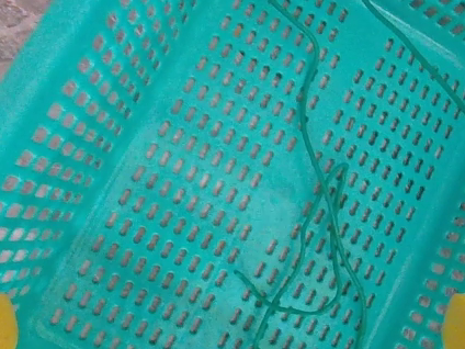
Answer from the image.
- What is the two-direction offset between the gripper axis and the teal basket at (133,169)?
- Left: 54 mm; down: 42 mm
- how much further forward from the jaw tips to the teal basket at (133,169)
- 151 mm
